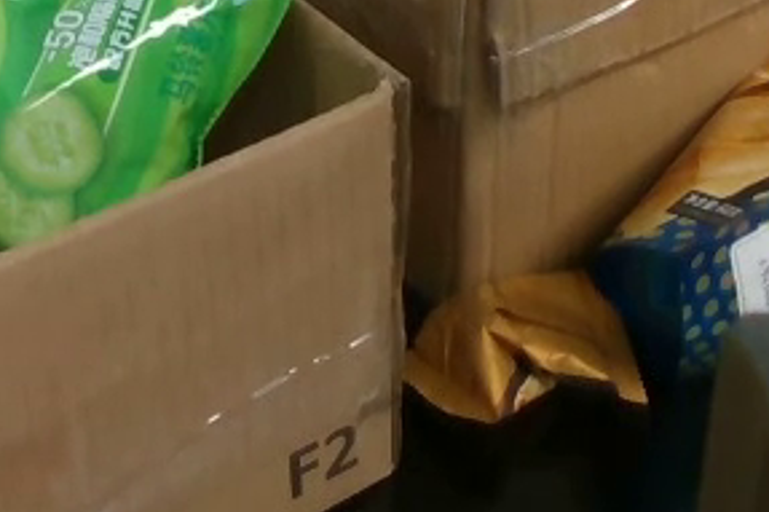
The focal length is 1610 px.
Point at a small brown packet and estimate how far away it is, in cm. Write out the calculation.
Pixel: (497, 347)
Edges: (512, 280), (527, 403)
Span in the image = √((527 - 512)² + (403 - 280)²) = 124 px
Real span ≈ 4.2 cm
Distance from the camera = focal length × real span / span in the image = 1610 × 4.2 / 124 = 54.5 cm
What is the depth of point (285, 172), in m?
0.429
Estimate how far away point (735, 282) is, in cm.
49.9
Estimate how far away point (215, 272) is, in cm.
43.2
